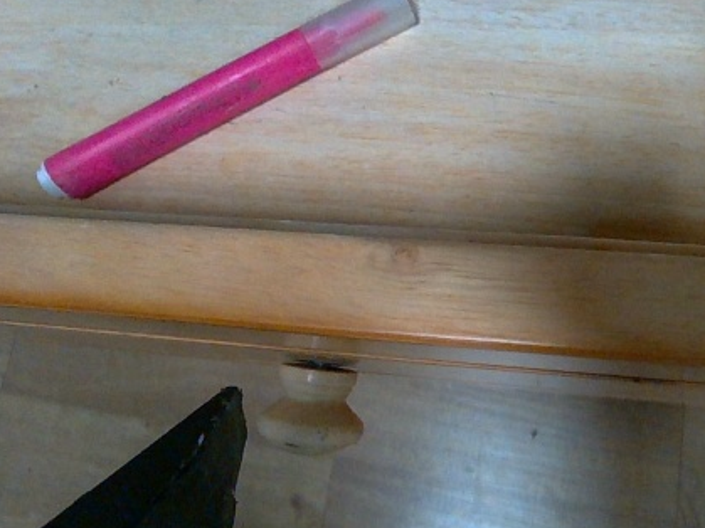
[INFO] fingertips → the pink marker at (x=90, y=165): 16 cm
